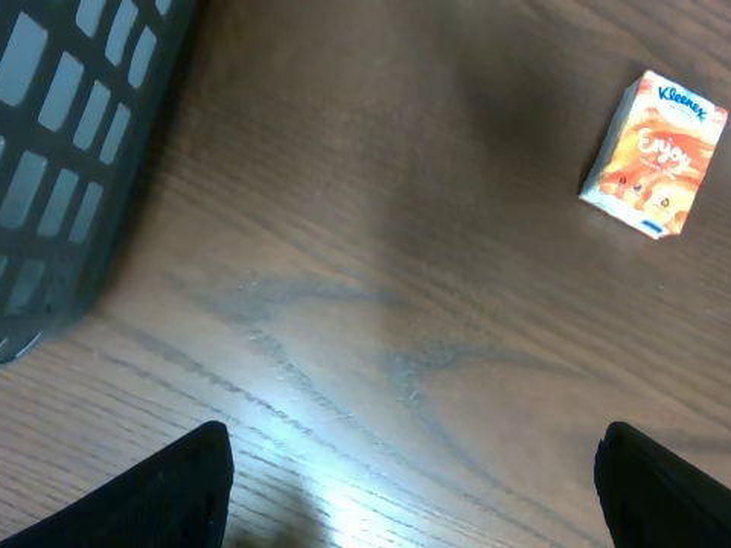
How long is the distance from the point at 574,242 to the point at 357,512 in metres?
0.186

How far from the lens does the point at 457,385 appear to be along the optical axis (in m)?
0.261

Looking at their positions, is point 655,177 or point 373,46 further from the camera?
point 373,46

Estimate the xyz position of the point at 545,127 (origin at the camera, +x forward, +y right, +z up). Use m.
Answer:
(0.271, 0.102, 0.083)

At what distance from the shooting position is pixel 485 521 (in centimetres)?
25.4

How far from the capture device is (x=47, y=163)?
0.603 feet

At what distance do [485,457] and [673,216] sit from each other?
0.159 m

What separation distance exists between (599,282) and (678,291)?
4.6cm

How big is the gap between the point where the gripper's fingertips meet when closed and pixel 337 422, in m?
0.173

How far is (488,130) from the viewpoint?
10.70 inches

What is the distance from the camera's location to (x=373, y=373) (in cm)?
26.3

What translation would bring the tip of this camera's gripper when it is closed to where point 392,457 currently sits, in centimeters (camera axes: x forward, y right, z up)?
(16.4, 0.6, -6.2)

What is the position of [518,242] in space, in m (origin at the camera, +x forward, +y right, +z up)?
(0.266, 0.085, 0.017)

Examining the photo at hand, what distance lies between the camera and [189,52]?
0.917 feet

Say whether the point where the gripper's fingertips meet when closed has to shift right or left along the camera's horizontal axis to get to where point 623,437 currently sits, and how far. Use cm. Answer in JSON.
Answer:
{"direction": "right", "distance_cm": 3.7}

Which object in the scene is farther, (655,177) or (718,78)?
(718,78)

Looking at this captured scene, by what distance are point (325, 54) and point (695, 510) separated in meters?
0.274

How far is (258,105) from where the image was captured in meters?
0.276

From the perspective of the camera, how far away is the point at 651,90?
24.2 centimetres

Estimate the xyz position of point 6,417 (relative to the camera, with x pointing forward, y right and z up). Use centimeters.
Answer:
(26.6, -18.1, -7.3)

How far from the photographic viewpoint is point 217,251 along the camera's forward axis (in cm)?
27.0

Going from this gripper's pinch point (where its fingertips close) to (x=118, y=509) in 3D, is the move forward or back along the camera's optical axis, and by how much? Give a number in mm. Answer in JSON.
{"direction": "back", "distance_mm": 29}

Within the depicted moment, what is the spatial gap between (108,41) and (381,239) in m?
0.146

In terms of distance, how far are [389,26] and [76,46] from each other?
0.162m
